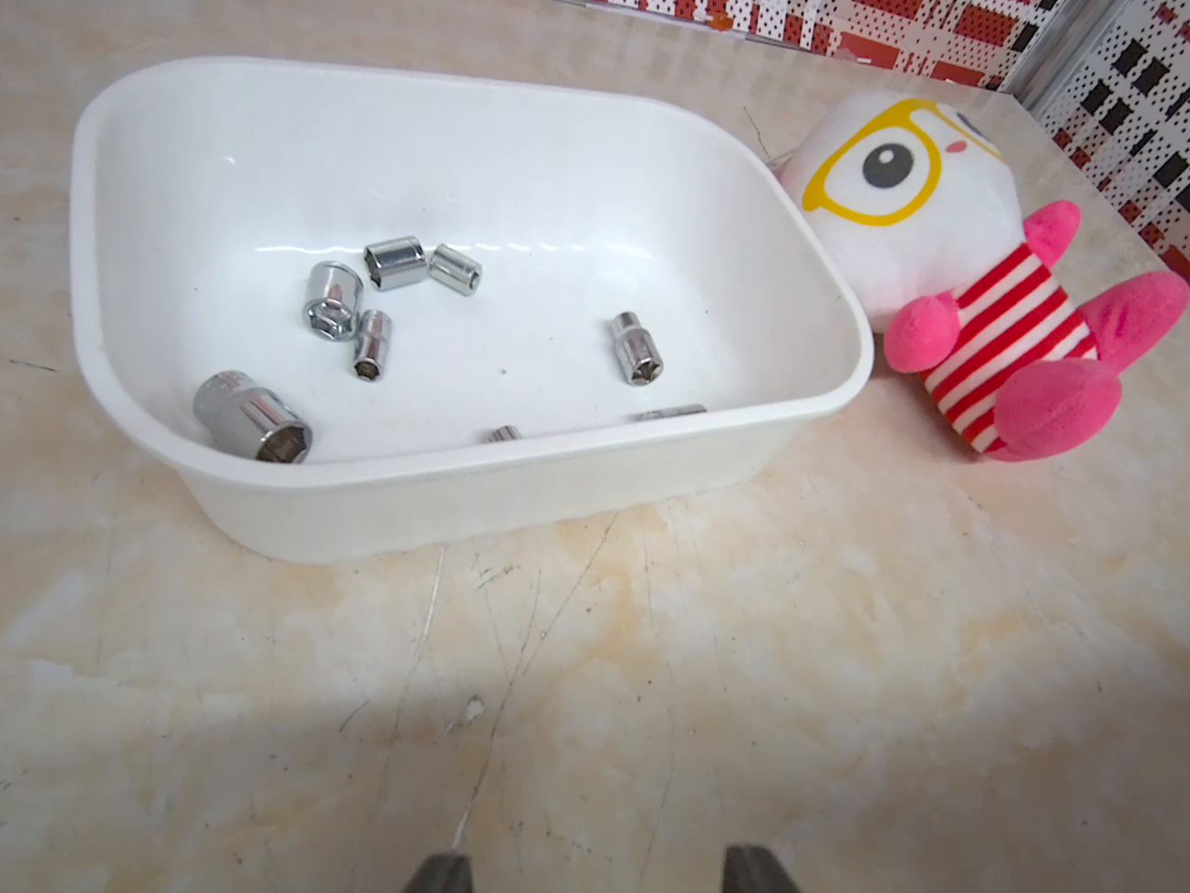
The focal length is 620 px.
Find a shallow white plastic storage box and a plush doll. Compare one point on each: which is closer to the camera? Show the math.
Shallow white plastic storage box: pixel (248, 169), depth ≈ 22.6 cm
Plush doll: pixel (898, 184), depth ≈ 27.9 cm
Comparison: 22.6 < 27.9
Closer to the camera: shallow white plastic storage box
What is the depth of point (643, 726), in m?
0.20
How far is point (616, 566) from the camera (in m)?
0.23
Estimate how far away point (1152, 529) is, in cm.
33.5
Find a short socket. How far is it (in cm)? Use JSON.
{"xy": [333, 286], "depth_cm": 23.3}
